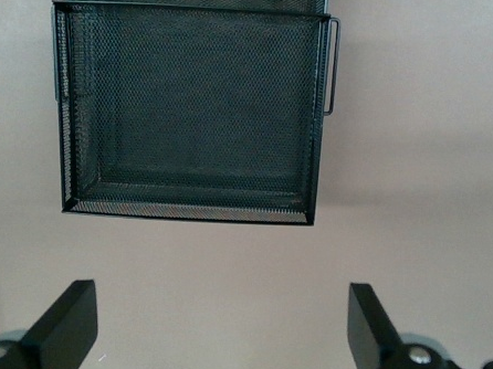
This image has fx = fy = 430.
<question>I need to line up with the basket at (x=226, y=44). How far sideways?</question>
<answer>0.020 m left</answer>
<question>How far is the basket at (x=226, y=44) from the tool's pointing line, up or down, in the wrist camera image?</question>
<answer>0.129 m up</answer>
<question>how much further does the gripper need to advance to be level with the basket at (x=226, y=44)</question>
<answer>0.365 m</answer>
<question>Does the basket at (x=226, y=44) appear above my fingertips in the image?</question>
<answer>yes</answer>
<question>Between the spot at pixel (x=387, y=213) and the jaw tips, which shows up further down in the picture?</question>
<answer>the jaw tips</answer>
